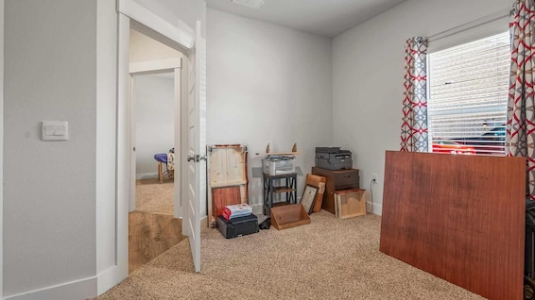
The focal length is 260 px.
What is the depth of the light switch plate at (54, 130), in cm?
153.5
